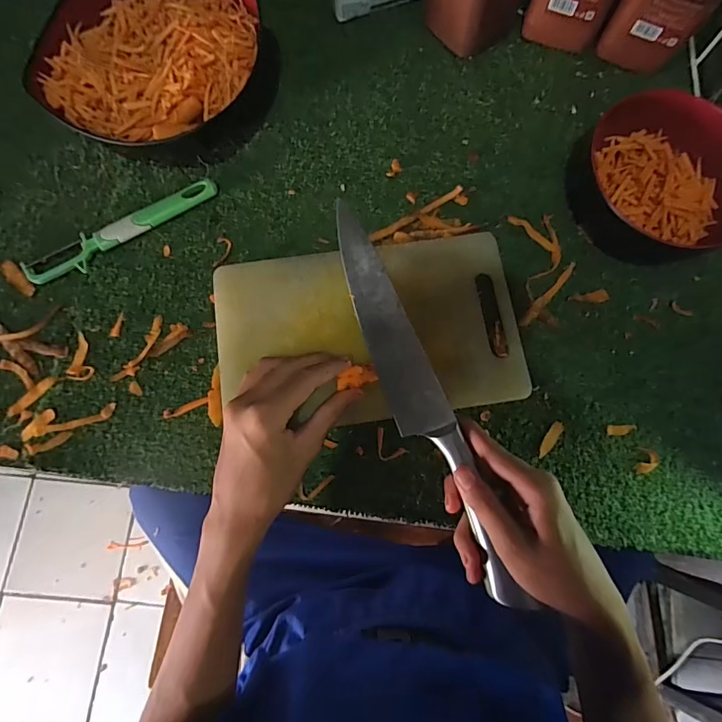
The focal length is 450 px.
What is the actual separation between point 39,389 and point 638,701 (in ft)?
1.567

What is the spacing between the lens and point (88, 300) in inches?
15.18

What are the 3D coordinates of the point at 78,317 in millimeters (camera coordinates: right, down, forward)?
(-235, -37, 380)

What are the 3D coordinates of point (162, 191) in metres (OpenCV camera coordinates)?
(-0.182, -0.157, 0.417)

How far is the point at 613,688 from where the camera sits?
11.22 inches

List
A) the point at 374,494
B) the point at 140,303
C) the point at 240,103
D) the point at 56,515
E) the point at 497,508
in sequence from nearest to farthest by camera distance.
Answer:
the point at 497,508 < the point at 374,494 < the point at 140,303 < the point at 240,103 < the point at 56,515

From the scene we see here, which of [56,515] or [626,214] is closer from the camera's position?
[626,214]

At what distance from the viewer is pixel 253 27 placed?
0.383 m

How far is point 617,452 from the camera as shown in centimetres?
35.7

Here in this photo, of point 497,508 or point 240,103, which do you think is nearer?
point 497,508

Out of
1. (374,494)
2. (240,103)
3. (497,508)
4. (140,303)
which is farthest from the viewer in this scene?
(240,103)

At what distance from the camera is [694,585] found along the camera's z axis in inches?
40.63

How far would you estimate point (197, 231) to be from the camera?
15.88 inches

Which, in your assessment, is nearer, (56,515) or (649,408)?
(649,408)

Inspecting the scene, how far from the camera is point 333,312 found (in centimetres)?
37.1

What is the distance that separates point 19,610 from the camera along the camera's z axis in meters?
1.305

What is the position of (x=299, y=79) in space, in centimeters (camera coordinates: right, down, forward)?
(-6.0, -27.7, 43.8)

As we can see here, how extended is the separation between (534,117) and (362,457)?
363 mm

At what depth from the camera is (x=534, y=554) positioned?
10.86 inches

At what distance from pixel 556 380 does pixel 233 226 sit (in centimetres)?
31.1

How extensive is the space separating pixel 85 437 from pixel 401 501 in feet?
0.820

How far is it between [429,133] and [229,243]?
0.703 ft

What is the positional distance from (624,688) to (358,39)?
58.5 cm
